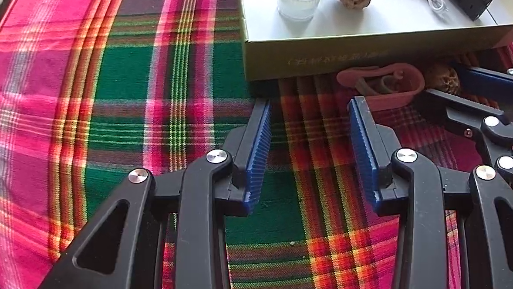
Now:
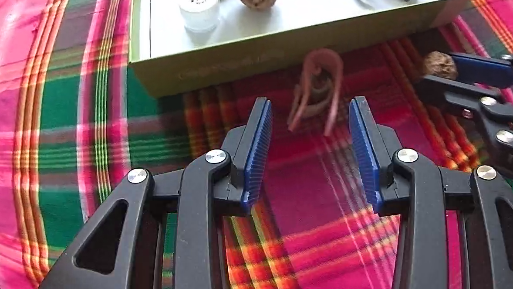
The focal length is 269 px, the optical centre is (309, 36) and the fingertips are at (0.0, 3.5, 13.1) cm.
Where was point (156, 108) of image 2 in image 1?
[246, 92]
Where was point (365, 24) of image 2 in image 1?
[444, 38]
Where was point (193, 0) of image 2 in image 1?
out of view
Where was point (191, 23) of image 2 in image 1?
[290, 11]
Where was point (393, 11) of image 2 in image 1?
[466, 30]
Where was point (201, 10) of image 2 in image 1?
out of view
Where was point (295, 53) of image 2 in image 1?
[391, 56]
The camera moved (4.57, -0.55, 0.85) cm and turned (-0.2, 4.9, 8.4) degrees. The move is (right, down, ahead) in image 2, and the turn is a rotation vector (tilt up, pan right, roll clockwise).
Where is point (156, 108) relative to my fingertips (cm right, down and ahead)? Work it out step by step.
In image 1: (246, 92)
Lens distortion: too large to triangulate
Estimated depth ≈ 12.9 cm
Right of the camera ≈ -8.6 cm
Down from the camera ≈ 4.0 cm
Offset = (right, down, depth) - fingertips = (-8.6, 4.0, 12.9) - (0.0, 3.5, 13.1) = (-8.6, 0.5, -0.2) cm
Is that point where the fingertips would close? no
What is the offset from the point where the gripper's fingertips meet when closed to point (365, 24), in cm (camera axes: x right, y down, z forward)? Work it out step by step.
In image 1: (444, 38)
Lens distortion: too large to triangulate
Estimated depth ≈ 15.3 cm
Right of the camera = (x - centre x) · depth / focal length = (365 - 309) · 15.3 / 269 = 3.2 cm
Down from the camera = (y - centre y) · depth / focal length = (24 - 36) · 15.3 / 269 = -0.7 cm
Offset = (right, down, depth) - fingertips = (3.2, -0.7, 15.3) - (0.0, 3.5, 13.1) = (3.2, -4.2, 2.2) cm
Is that point where the fingertips would close? no
